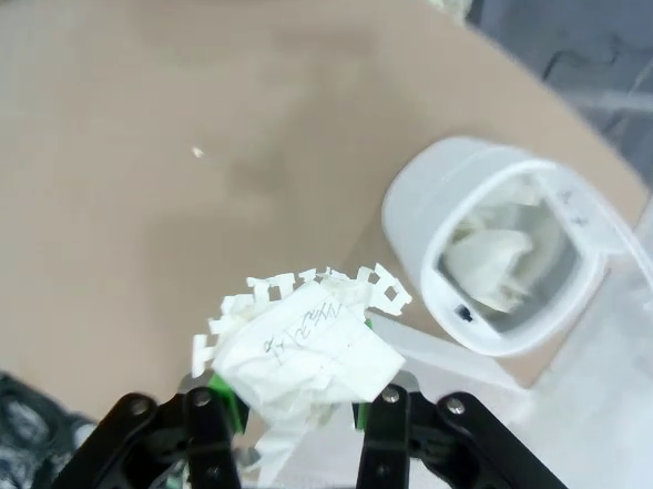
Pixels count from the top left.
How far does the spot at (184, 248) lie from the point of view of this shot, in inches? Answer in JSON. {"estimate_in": 14.4}
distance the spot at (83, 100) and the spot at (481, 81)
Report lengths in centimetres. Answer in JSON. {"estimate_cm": 36.3}
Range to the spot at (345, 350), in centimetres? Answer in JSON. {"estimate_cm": 11.3}
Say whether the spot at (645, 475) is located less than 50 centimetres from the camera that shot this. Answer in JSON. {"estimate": false}
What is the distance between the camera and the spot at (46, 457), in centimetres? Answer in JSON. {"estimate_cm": 59.9}
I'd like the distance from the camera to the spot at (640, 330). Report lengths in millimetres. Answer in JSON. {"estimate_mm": 1087}
